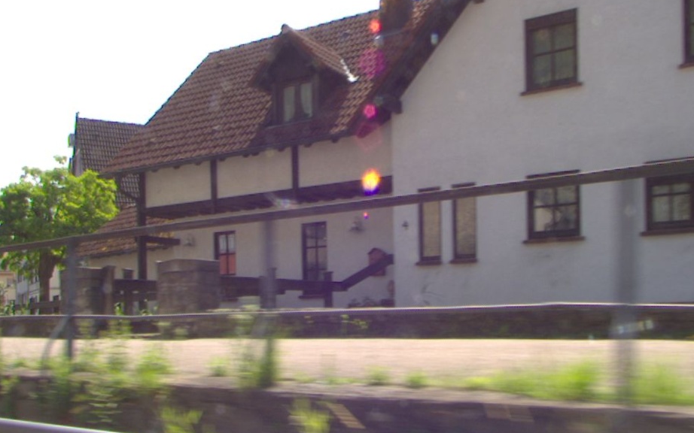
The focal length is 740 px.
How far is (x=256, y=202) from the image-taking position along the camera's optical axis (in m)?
17.1

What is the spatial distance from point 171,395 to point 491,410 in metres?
2.05

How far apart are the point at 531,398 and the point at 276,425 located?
51.5 inches

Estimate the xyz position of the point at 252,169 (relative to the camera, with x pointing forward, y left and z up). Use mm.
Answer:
(17343, 2180, 1024)

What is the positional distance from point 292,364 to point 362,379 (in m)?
1.11

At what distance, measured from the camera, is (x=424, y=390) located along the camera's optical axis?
3693mm

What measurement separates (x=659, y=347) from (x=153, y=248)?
54.9 feet

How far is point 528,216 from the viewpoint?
13.4 m

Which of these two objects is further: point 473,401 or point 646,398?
point 473,401

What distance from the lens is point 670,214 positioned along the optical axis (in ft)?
40.3

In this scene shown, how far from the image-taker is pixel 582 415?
9.50 ft

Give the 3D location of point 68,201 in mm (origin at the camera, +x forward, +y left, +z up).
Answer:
(30631, 11350, 564)

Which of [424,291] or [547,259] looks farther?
[547,259]

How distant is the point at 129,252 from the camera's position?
71.5 ft

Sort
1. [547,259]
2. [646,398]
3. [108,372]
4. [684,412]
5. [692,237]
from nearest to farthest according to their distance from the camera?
[684,412]
[646,398]
[108,372]
[692,237]
[547,259]

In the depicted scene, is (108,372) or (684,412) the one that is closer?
(684,412)

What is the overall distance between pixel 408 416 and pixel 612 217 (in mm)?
10221

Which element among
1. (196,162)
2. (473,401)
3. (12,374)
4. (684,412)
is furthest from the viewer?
(196,162)

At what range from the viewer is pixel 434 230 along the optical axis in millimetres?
15960

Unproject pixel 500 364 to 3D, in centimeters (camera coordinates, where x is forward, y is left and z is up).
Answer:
(493, -104, -96)

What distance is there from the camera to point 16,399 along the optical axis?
5277mm

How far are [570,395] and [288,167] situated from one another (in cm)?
1392

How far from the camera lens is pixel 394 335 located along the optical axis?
8969mm
